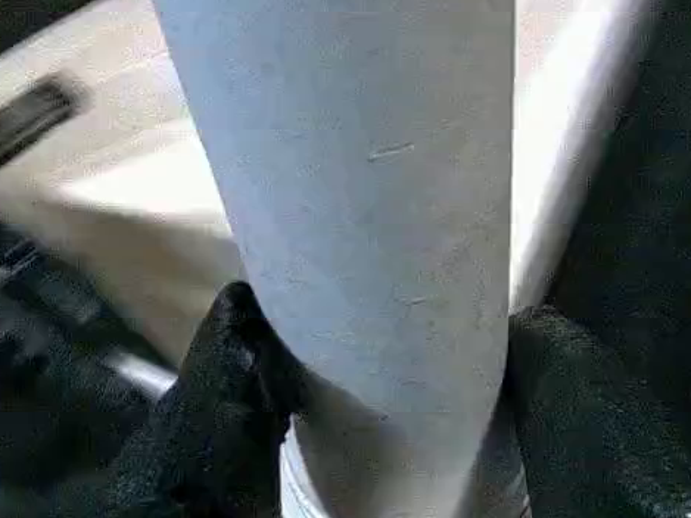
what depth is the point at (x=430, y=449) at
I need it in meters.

0.075

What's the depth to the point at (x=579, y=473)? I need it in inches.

2.4

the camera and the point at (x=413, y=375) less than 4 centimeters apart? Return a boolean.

false

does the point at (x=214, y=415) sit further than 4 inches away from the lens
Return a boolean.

false

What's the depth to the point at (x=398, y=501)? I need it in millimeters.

80

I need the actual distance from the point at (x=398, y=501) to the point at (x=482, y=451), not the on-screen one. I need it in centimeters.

1.4

